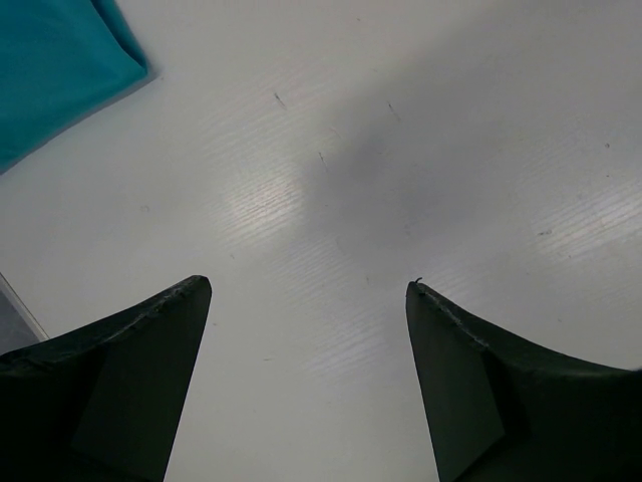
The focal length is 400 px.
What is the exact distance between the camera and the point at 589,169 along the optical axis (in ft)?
0.967

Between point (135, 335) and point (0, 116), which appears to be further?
point (0, 116)

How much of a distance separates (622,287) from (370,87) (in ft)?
0.842

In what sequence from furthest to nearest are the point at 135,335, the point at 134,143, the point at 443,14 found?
the point at 134,143, the point at 443,14, the point at 135,335

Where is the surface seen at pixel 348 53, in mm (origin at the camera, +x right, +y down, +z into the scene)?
(20, -140, 288)

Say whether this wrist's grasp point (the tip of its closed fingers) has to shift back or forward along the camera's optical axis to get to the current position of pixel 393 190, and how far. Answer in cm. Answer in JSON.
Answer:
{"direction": "forward", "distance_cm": 16.0}

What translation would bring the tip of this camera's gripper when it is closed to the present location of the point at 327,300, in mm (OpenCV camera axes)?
(12, 31, 186)

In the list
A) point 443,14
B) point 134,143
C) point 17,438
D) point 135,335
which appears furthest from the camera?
point 134,143

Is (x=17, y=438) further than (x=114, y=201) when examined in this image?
No

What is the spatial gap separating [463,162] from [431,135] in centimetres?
3.2

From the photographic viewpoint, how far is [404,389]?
0.350 meters

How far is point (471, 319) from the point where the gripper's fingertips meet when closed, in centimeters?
6.6

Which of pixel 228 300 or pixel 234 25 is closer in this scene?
pixel 234 25

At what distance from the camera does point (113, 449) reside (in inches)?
3.34

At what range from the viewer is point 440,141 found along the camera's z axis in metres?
0.298

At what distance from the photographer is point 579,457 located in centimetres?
5.5

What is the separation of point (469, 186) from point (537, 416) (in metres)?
0.268

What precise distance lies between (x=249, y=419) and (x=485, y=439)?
0.332 metres

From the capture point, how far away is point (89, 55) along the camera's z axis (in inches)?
10.74

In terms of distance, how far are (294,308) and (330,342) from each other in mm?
44

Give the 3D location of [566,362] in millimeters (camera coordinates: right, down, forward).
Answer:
(47, 22, 75)

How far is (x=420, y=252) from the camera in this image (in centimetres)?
31.9

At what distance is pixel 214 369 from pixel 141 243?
129 millimetres

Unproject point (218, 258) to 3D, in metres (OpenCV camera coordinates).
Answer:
(-0.087, 0.012, 0.333)

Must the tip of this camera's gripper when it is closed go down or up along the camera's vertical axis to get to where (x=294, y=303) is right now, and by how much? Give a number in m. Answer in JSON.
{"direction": "down", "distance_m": 0.034}

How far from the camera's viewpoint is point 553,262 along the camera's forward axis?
0.313m

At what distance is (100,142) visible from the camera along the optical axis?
0.316 metres
